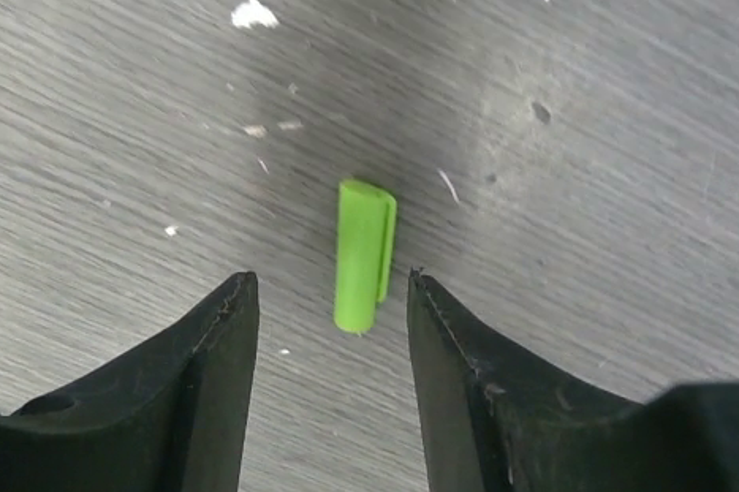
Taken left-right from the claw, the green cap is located 1 cm right.
